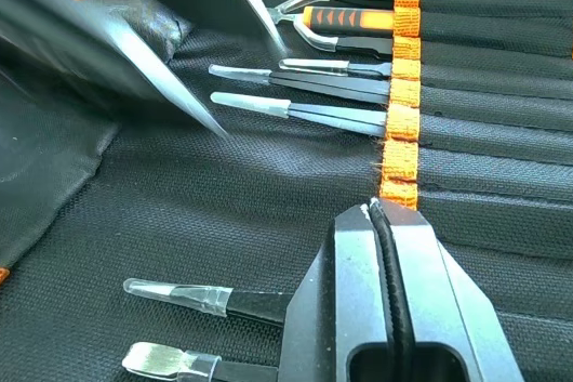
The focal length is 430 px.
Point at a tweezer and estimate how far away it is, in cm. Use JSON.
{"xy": [357, 89], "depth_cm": 14.6}
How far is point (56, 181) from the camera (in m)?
0.12
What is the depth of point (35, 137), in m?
0.12
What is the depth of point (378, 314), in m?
0.06
